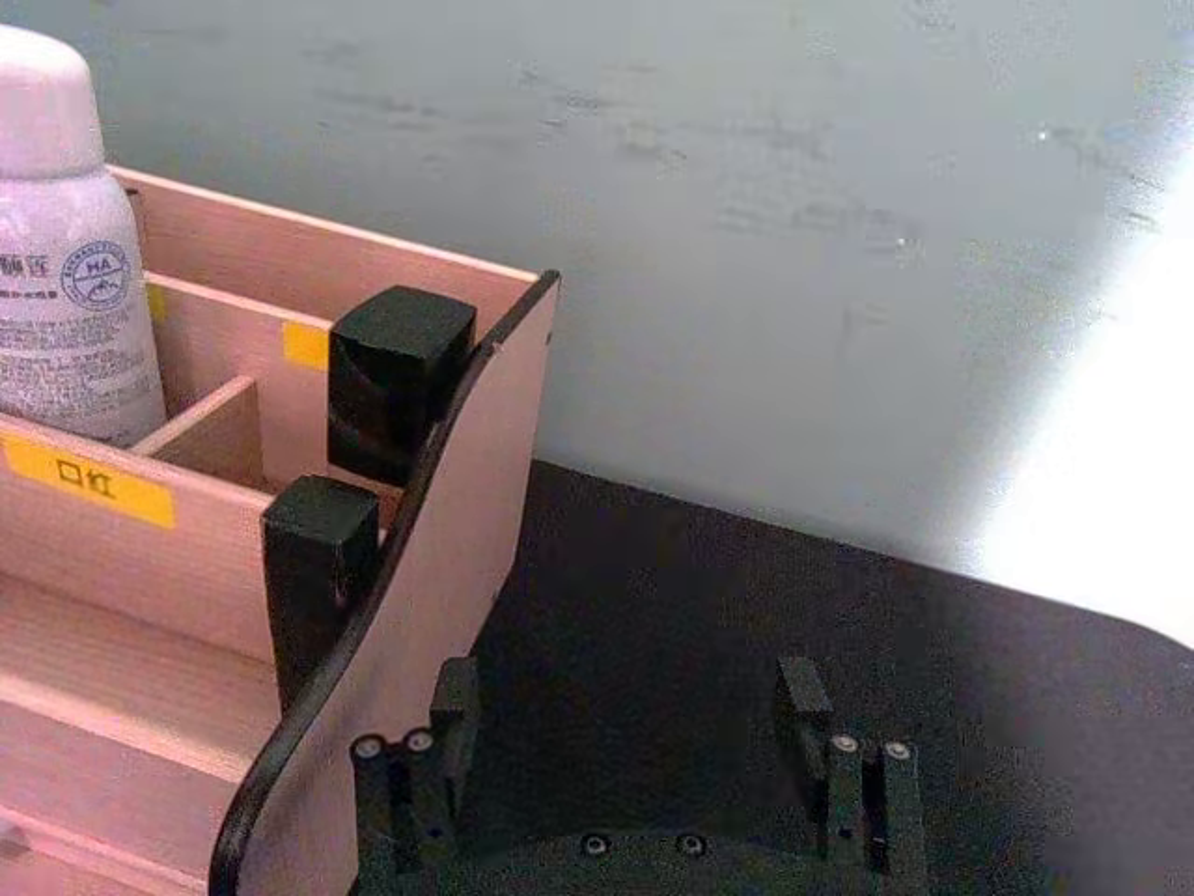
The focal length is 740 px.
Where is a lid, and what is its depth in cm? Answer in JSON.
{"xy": [51, 139], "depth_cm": 17.2}
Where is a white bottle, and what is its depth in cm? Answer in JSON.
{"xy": [81, 374], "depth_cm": 19.9}
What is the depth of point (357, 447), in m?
0.192
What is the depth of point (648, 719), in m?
0.274
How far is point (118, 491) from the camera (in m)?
0.191
